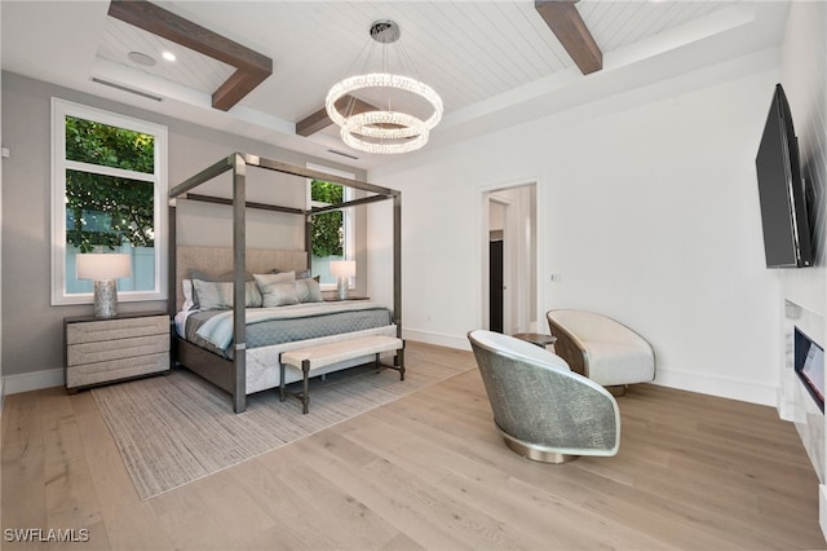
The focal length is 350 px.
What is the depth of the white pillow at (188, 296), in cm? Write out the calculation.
Edge pixels: (188, 278), (187, 310)
True span ≈ 38.6 cm
Span in the image = √((188 - 187)² + (310 - 278)²) = 32 px
Distance = focal length · true span / span in the image = 350 · 38.6 / 32 = 422.2 cm
